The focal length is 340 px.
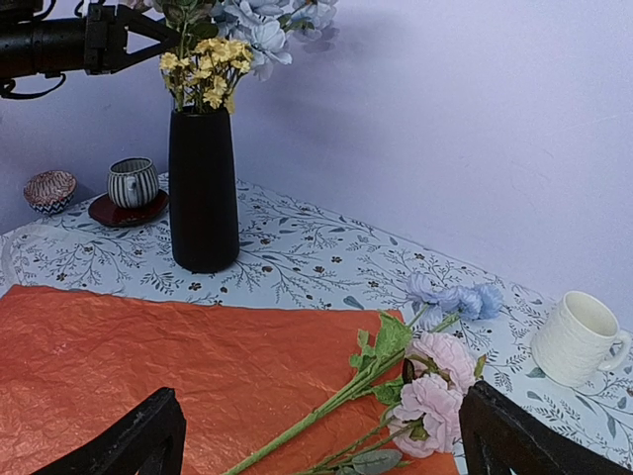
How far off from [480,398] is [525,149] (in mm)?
466

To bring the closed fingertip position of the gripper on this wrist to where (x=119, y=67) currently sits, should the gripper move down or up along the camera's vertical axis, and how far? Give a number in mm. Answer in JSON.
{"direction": "up", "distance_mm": 213}

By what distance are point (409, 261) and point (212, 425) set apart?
38.7 cm

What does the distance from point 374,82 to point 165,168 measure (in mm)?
591

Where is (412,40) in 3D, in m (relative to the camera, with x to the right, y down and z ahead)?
(0.150, -0.308, 0.455)

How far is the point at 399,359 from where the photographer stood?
31.3 centimetres

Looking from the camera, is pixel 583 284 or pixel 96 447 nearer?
pixel 96 447

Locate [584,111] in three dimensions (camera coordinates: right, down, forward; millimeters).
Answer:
(382, -179, 355)

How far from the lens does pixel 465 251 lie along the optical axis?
21.23 inches

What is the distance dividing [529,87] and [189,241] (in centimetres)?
52.5

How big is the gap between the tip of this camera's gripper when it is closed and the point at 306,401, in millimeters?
222

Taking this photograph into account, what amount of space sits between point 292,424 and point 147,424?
0.23 m

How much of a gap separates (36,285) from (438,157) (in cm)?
63.9

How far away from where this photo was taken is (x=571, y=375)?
0.986 ft

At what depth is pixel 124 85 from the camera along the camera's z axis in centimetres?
62.3

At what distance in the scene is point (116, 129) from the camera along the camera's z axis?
651mm

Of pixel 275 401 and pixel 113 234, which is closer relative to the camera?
pixel 275 401

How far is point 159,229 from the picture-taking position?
1.733ft

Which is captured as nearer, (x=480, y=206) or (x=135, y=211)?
(x=480, y=206)

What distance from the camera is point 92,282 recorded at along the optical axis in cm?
38.6

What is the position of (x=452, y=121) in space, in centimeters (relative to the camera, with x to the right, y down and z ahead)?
(20.9, -17.8, 47.4)

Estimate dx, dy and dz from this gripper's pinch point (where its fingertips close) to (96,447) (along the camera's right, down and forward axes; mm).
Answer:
(-53, -3, -38)

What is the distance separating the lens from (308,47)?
0.55 meters

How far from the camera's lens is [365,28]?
0.49 metres

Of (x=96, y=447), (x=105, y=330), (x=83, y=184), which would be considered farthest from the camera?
(x=83, y=184)

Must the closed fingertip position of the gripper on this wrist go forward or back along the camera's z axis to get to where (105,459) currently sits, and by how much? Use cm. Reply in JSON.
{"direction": "back", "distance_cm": 4.0}

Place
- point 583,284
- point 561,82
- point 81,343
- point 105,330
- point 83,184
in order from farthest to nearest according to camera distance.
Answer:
point 83,184 → point 583,284 → point 561,82 → point 105,330 → point 81,343
